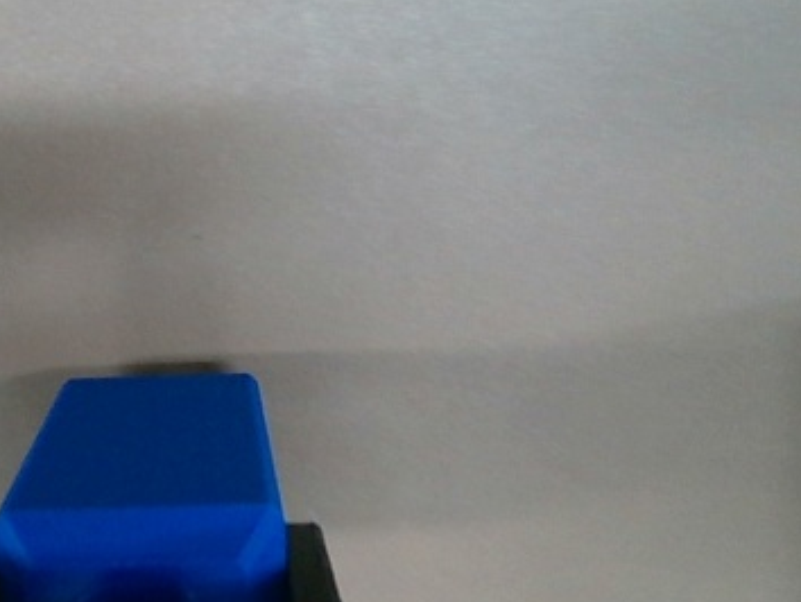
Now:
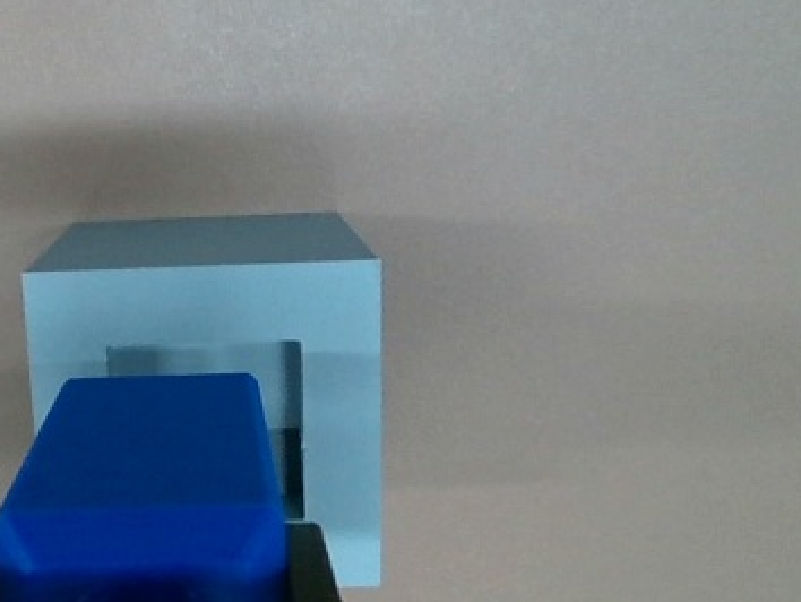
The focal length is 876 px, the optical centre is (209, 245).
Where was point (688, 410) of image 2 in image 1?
out of view
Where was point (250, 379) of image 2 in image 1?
moved
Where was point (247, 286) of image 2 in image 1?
out of view
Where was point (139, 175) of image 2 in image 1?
out of view
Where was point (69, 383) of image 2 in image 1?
moved
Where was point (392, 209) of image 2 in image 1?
out of view
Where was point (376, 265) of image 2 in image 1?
out of view
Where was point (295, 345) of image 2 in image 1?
out of view
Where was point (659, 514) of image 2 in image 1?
out of view
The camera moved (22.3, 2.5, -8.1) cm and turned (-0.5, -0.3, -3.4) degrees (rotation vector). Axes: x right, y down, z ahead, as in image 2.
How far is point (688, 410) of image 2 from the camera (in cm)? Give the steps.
In image 1: out of view, so can't triangulate
Depth by eye ≈ 30.8 cm
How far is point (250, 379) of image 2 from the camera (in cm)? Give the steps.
In image 1: it moved, so can't triangulate
Depth by eye ≈ 19.9 cm
